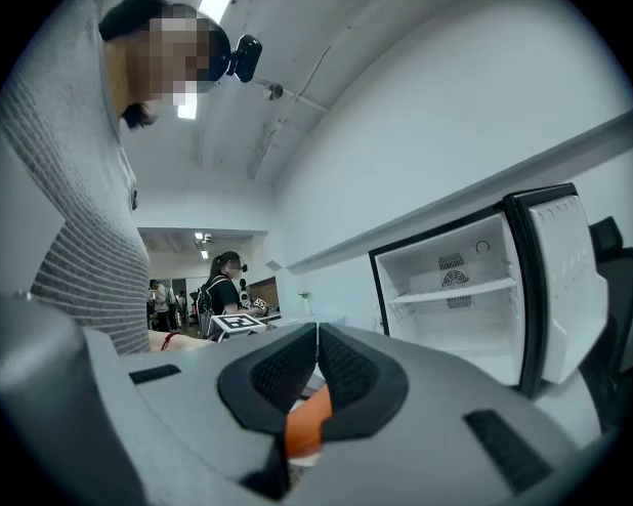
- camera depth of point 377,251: 0.491 m
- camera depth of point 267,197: 2.736 m
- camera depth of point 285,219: 2.420 m
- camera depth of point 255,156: 2.290 m
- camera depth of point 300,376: 0.086 m
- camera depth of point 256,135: 1.902 m
